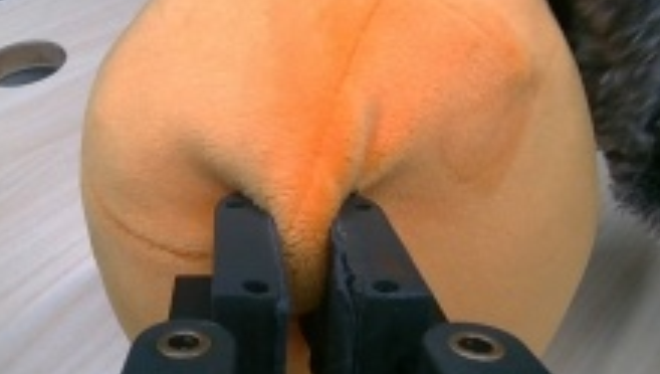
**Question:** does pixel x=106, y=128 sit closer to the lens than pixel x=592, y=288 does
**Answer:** yes

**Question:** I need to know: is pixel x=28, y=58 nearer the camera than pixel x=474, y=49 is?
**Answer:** no

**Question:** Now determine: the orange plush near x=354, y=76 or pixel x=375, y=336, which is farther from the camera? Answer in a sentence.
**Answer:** That's the orange plush near x=354, y=76.

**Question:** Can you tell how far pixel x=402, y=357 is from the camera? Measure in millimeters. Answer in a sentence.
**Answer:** Its depth is about 79 millimeters.

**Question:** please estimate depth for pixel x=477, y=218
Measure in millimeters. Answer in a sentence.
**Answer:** It's about 116 millimeters away.

